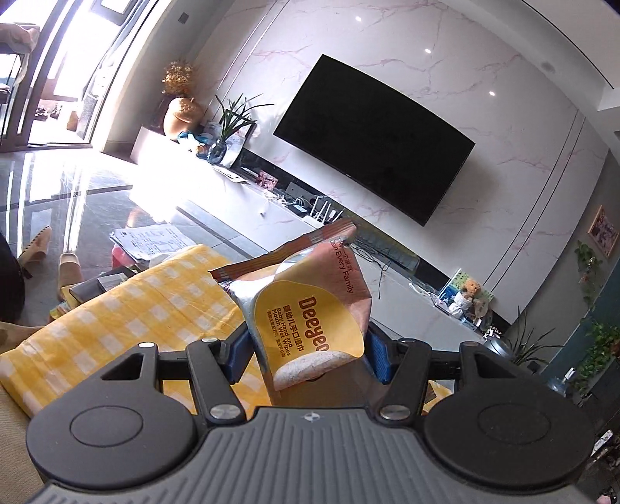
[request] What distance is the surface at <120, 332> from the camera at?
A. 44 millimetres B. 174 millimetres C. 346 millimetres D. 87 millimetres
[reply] C
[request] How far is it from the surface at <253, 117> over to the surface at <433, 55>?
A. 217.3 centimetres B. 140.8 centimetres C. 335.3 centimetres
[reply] B
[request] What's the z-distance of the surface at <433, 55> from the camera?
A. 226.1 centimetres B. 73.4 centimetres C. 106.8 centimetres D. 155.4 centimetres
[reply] D
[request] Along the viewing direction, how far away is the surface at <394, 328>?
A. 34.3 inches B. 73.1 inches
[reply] B
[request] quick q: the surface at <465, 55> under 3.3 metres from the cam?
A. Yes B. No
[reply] A
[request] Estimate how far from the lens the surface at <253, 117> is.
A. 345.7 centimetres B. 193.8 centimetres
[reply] B
